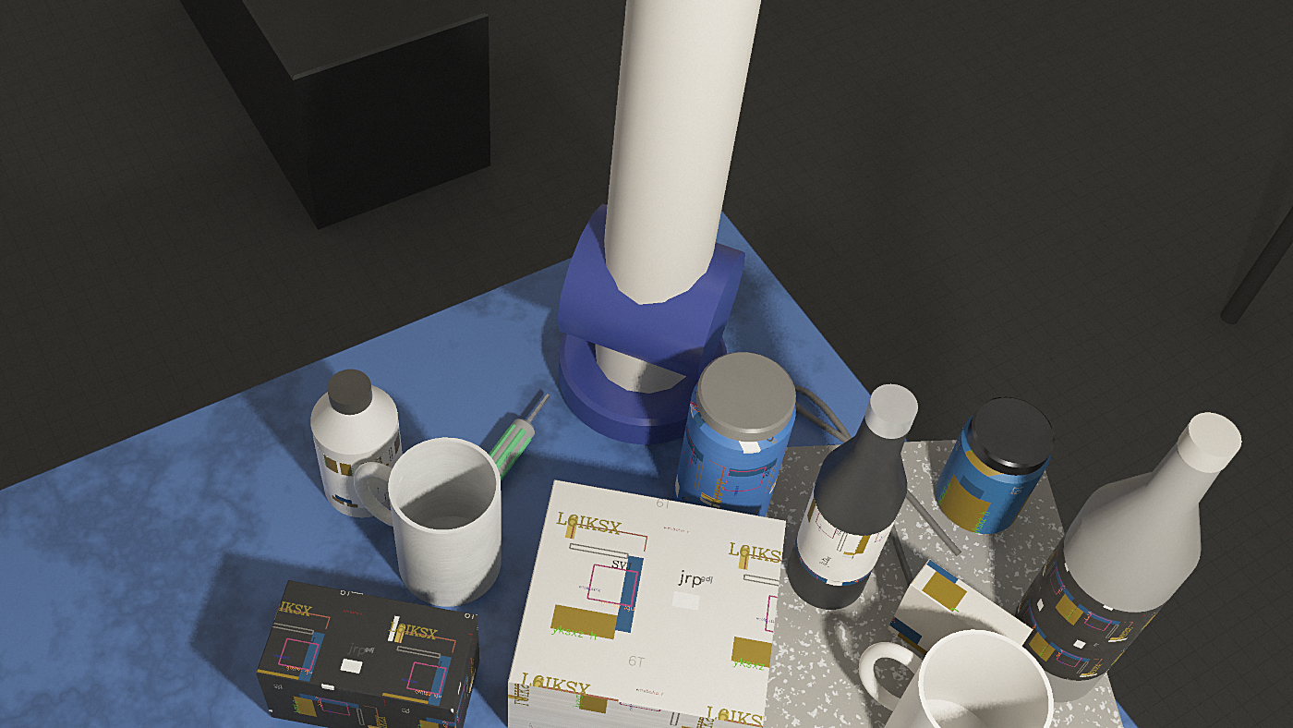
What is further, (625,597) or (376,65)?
(376,65)

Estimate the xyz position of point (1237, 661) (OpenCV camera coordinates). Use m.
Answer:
(0.780, 0.392, 1.866)

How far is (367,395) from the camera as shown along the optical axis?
975mm

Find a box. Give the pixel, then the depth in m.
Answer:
[368,661], 0.920 m

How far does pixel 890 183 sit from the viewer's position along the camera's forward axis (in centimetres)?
232.0

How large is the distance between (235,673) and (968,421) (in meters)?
0.560

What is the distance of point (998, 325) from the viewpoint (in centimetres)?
216.4

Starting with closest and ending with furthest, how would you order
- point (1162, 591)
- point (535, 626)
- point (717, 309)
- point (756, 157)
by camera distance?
point (1162, 591), point (535, 626), point (717, 309), point (756, 157)

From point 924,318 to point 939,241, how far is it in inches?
6.38

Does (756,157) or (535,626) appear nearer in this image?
(535,626)

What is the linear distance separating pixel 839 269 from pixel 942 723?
1271 mm

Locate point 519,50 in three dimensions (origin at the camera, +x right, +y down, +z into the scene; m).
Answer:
(-0.219, -0.540, 2.433)

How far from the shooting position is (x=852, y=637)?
1040 mm

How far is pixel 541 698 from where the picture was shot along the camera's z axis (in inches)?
36.50

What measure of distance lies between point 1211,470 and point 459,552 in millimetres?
482

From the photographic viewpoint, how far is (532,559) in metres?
1.058

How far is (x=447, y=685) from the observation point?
915mm

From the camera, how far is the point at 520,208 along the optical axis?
7.298ft
